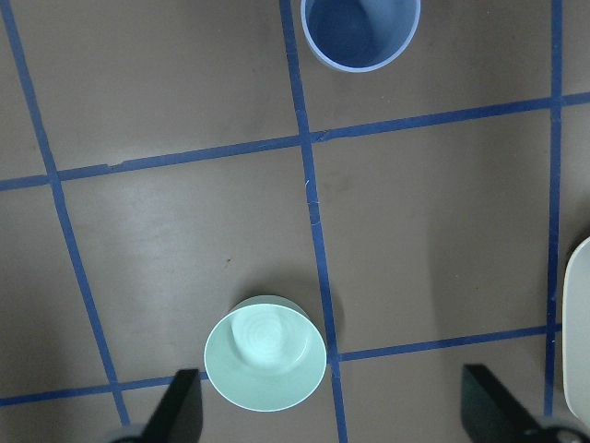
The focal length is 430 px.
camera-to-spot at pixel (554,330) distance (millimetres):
461
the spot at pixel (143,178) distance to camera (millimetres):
414
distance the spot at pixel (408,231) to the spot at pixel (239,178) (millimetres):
176
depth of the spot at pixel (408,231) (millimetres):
430
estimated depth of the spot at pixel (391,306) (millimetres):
452
